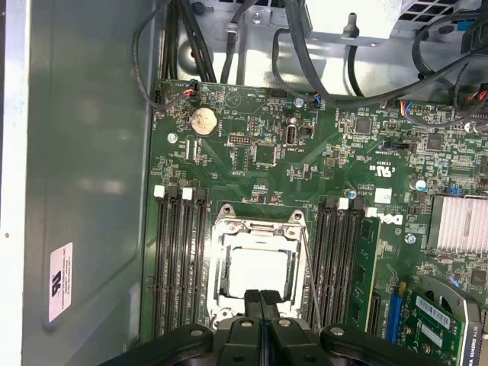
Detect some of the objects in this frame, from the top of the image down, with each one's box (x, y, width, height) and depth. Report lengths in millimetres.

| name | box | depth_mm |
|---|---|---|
| black cable | [220, 0, 39, 84] | 244 |
| black cable | [284, 0, 204, 109] | 178 |
| black cable | [178, 0, 39, 82] | 233 |
| black cable | [132, 1, 53, 110] | 188 |
| black cable | [178, 4, 31, 78] | 239 |
| black cable | [412, 11, 68, 87] | 221 |
| black cable | [271, 29, 44, 72] | 243 |
| black cable | [347, 46, 17, 51] | 235 |
| black cable | [453, 63, 17, 48] | 227 |
| green motherboard | [141, 83, 347, 259] | 241 |
| black cable | [404, 93, 84, 35] | 230 |
| silver heatsink | [429, 196, 59, 57] | 234 |

